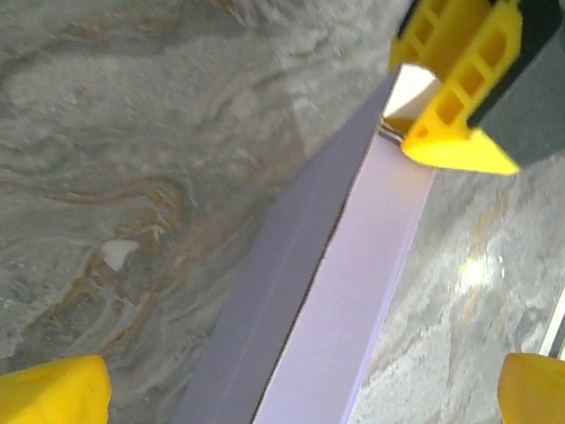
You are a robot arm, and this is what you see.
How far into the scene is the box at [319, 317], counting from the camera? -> Around 14.3cm
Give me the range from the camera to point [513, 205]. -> Around 35.4cm
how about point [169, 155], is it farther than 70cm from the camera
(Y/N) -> N
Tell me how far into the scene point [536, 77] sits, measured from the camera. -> Around 12.5cm
